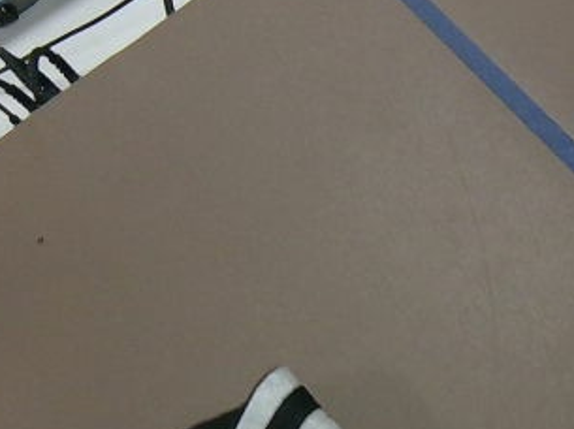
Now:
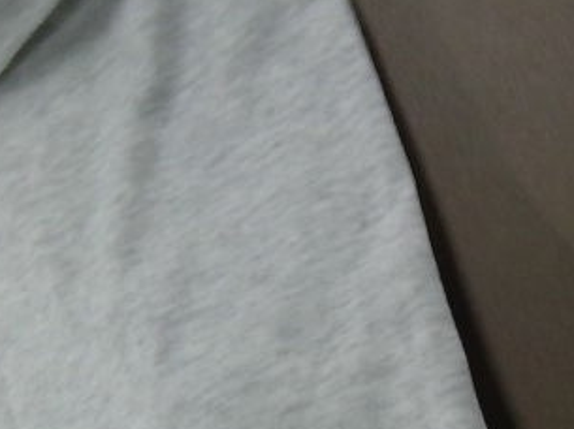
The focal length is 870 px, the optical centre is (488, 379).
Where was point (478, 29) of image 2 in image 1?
out of view
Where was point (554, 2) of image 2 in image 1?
out of view
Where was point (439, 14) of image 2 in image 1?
out of view
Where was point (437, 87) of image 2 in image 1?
out of view
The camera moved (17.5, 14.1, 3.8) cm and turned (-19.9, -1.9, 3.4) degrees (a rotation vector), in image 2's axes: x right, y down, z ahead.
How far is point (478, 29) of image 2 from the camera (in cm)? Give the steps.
Match in image 1: out of view, so can't triangulate
Estimated depth ≈ 22.3 cm
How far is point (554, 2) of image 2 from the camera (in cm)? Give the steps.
Match in image 1: out of view, so can't triangulate
Estimated depth ≈ 21.8 cm
